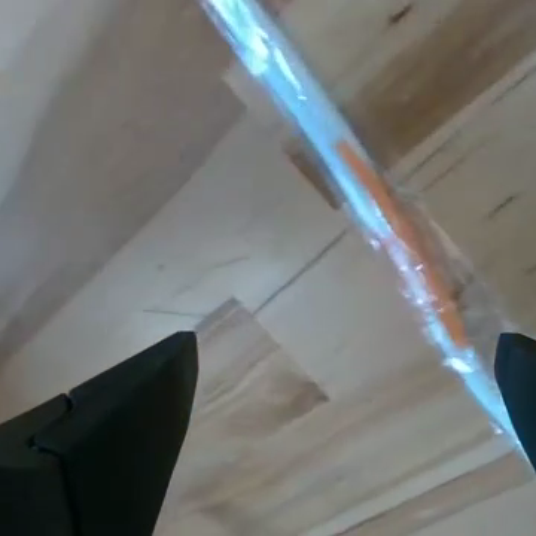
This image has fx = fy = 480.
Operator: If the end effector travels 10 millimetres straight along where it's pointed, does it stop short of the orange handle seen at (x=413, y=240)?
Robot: yep
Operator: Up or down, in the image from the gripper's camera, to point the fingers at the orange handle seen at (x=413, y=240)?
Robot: up
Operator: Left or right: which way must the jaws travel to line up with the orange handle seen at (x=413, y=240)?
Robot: right
